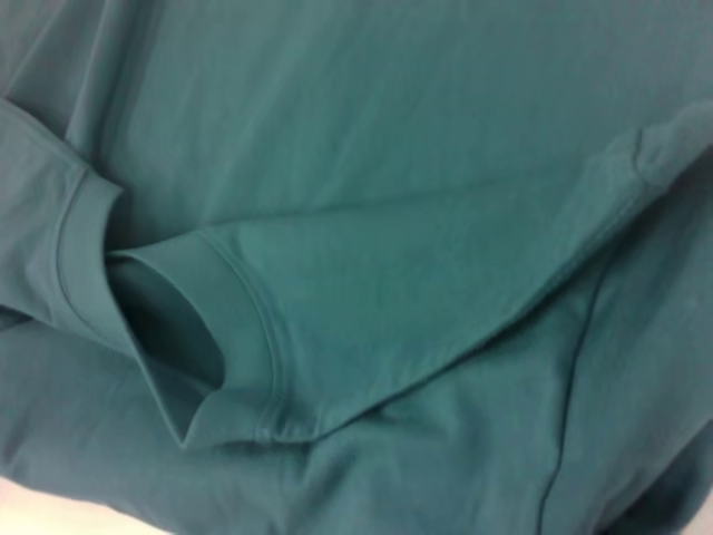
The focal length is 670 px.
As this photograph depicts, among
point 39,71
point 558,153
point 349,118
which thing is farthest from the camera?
point 39,71

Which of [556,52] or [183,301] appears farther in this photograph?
[183,301]

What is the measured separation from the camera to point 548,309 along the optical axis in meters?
0.204

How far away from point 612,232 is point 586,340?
35 millimetres

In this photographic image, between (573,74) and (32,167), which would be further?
(32,167)

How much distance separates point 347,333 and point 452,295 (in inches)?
1.75

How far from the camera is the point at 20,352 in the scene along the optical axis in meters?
0.333

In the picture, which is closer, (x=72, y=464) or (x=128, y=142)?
(x=72, y=464)

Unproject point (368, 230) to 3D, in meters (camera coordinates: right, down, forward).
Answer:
(0.002, -0.015, 0.255)

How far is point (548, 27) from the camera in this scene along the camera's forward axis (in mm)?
240

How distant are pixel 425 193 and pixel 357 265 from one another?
0.037m

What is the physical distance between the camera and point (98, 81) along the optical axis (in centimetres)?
36.9

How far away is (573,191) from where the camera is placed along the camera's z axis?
219 mm

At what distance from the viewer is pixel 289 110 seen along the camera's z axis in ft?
0.972

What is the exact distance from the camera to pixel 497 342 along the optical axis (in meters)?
0.210

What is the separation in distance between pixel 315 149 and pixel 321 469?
0.129 metres

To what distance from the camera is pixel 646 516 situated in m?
0.178

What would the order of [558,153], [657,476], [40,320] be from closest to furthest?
[657,476]
[558,153]
[40,320]

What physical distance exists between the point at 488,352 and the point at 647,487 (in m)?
0.057

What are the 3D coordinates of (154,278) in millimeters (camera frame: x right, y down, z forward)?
(-90, 3, 293)

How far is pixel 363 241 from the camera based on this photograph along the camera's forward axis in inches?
10.03

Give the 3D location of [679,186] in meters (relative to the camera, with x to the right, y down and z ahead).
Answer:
(0.094, -0.025, 0.202)

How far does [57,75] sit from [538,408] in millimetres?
332
